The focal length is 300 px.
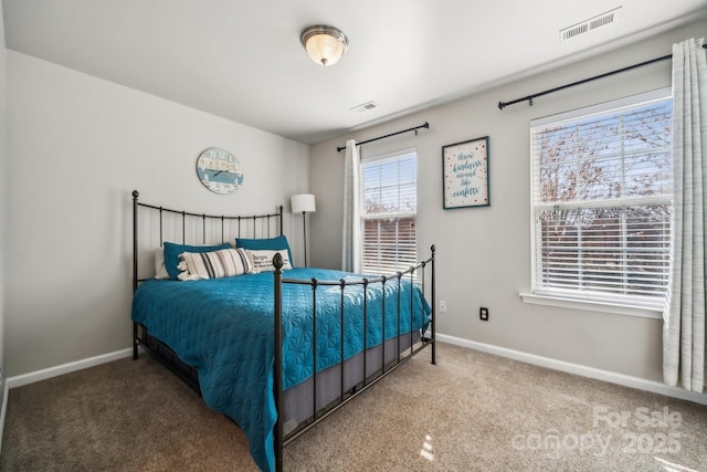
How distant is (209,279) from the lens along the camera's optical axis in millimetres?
2545

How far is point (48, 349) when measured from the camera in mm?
2264

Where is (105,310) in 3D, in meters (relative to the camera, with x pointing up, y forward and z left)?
(-0.63, 2.54, 2.10)

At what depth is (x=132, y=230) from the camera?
2652mm

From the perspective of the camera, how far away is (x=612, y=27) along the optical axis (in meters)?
1.90

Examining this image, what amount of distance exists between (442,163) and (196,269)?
2.48 metres

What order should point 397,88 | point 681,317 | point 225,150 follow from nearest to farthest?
point 681,317 → point 397,88 → point 225,150

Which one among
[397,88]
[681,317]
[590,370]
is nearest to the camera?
[681,317]

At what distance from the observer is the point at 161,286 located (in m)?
2.30

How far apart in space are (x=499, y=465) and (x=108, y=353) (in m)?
3.00

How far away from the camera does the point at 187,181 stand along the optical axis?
3.02 m

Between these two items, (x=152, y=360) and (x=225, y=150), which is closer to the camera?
(x=152, y=360)

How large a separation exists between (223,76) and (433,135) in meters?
1.99

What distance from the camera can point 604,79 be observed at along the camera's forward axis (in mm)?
2166

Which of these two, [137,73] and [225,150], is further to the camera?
[225,150]

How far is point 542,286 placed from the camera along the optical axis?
2.46 m

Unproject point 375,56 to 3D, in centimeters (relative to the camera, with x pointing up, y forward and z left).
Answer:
(131, 219, -16)

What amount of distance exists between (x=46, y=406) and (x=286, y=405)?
5.62ft

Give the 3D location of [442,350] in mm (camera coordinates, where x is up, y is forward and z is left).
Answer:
(-1049, 2730, -812)

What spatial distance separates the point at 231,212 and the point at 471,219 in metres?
2.55

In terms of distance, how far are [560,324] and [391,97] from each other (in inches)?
95.4

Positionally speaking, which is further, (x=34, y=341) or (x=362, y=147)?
(x=362, y=147)

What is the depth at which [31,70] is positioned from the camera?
2201 mm
